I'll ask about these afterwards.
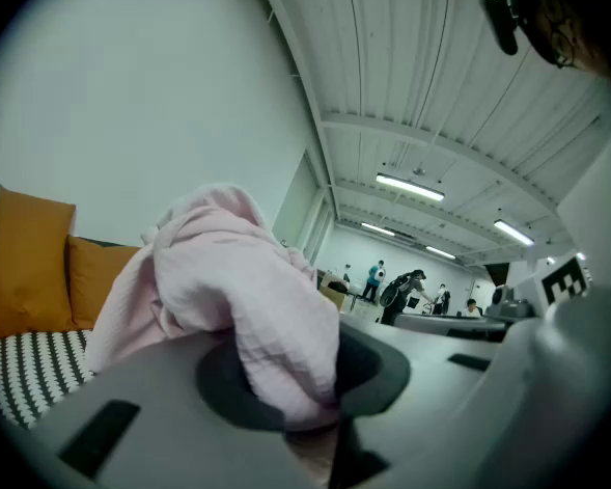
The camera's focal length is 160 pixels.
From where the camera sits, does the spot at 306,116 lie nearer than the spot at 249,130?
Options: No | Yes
No
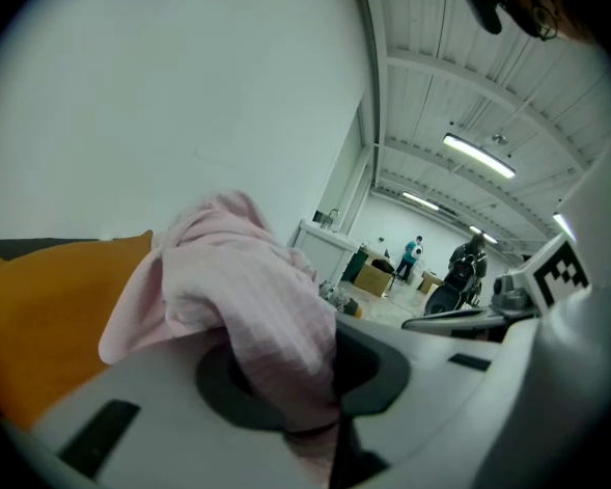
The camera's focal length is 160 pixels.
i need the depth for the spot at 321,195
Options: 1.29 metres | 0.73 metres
1.29 metres
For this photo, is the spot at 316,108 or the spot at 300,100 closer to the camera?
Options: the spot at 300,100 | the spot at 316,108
the spot at 300,100
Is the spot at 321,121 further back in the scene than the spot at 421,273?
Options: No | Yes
No
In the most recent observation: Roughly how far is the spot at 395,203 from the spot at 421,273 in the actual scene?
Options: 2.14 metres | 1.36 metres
2.14 metres
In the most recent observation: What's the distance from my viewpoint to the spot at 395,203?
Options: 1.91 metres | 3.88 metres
3.88 metres
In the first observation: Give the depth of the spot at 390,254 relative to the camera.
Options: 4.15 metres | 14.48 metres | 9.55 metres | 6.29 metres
4.15 metres
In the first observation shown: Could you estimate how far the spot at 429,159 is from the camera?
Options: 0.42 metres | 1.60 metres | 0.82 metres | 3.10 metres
1.60 metres
